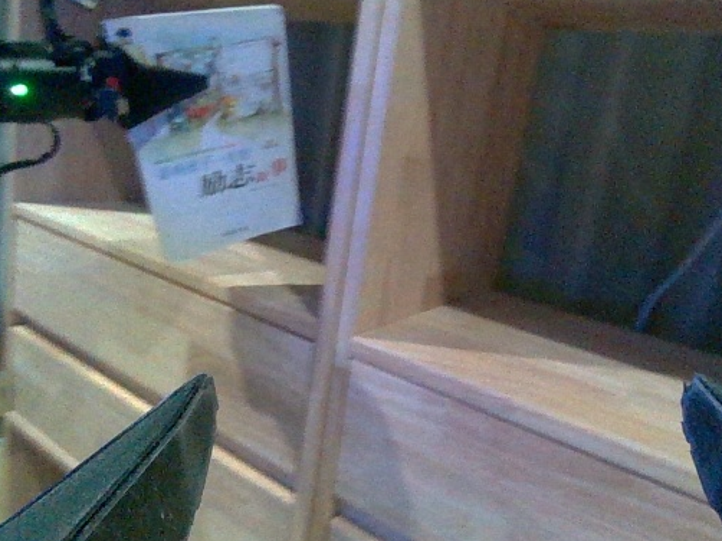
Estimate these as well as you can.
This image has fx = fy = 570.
In this image, is the book @ x=217, y=131 less than 21 cm from the tips of the fingers? Answer yes or no. no
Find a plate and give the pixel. There isn't a plate in this view.
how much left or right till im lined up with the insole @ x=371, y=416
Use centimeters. I'd need a view that shows the insole, and this one doesn't.
